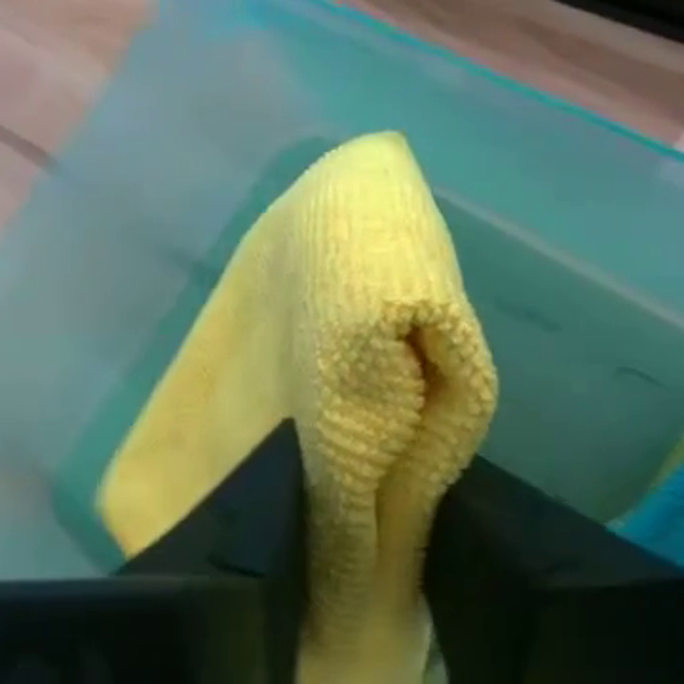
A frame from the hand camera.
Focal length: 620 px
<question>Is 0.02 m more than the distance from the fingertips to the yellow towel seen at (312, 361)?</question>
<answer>No</answer>
